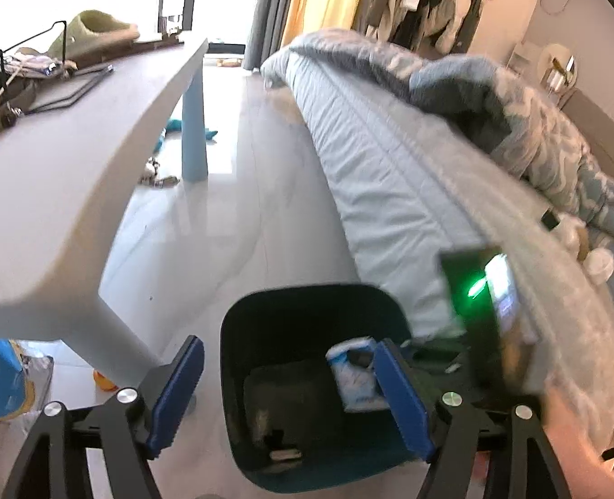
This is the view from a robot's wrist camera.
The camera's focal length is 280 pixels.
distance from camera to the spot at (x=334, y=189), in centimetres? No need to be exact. 58 cm.
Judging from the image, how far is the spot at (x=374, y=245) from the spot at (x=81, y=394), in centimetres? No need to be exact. 62 cm.
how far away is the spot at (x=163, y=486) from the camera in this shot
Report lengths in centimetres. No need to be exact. 31 cm.
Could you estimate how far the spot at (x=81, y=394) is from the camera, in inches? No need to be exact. 14 in.
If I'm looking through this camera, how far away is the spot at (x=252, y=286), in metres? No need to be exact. 0.63 m.
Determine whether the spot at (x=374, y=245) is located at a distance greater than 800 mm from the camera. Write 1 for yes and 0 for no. 0
